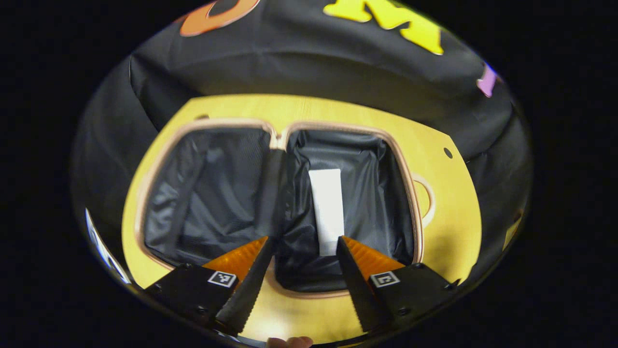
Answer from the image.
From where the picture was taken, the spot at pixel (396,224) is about 21.8cm away.
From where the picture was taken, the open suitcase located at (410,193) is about 20.9cm away.
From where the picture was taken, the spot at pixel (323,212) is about 23.2cm away.
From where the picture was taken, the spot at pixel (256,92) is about 38.1cm away.
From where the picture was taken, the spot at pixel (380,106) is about 40.7cm away.
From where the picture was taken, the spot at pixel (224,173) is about 21.8cm away.
